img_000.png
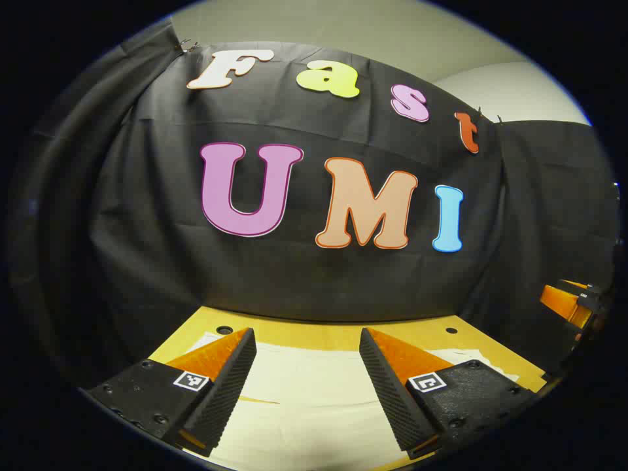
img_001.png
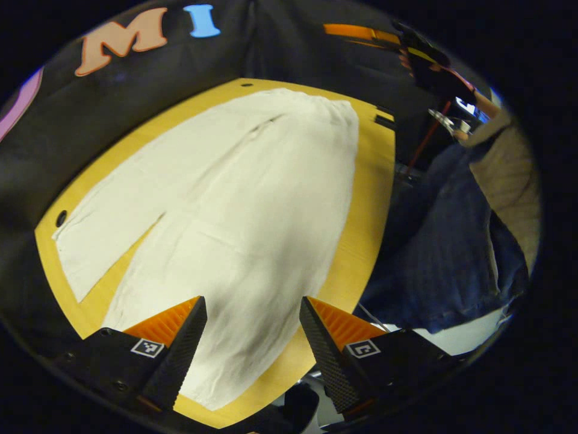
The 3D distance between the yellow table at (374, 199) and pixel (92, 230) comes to 55.1 cm.
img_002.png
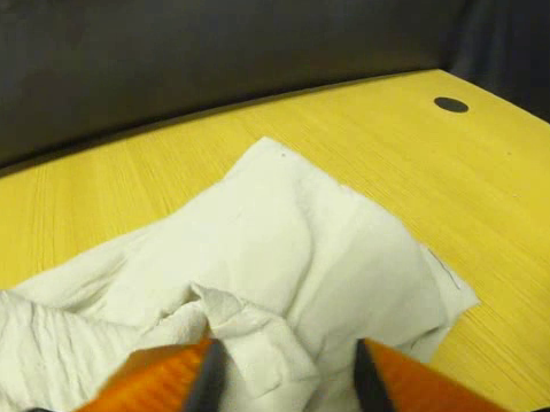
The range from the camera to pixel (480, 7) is 48.1 cm.
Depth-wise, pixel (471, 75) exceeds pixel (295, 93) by 11.1 cm.
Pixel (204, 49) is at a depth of 37.6 cm.
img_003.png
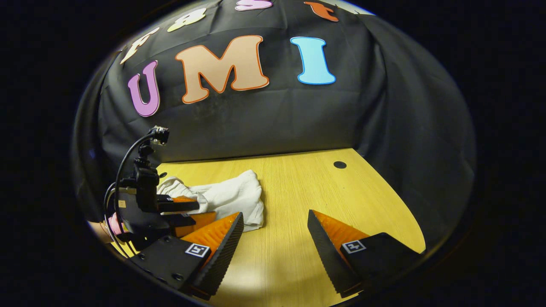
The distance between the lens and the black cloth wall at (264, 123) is 52.9 cm.
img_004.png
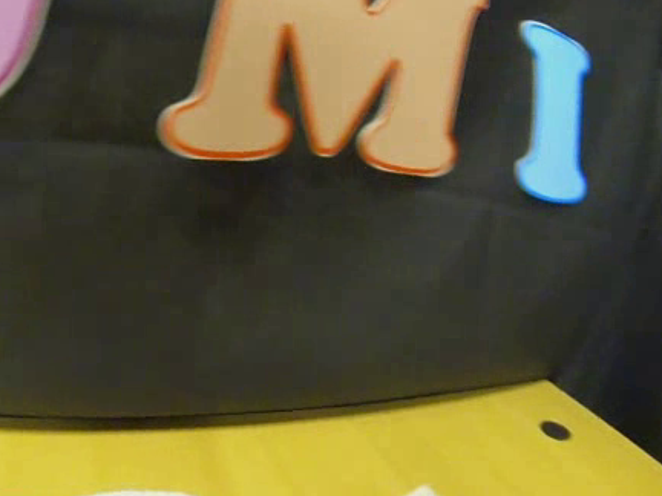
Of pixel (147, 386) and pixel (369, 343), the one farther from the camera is pixel (369, 343).
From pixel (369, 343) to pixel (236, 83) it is 35.4 cm.
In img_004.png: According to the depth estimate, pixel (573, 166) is 57.9 cm from the camera.
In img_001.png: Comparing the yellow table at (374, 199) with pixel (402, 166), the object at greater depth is pixel (402, 166).
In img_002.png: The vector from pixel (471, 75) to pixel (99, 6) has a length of 62.7 cm.
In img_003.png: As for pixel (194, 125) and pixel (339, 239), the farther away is pixel (194, 125).
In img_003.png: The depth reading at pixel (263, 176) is 49.8 cm.
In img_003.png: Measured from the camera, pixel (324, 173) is 47.9 cm away.
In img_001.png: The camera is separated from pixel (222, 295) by 22.0 cm.
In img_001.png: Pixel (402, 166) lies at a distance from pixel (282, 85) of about 100.5 cm.
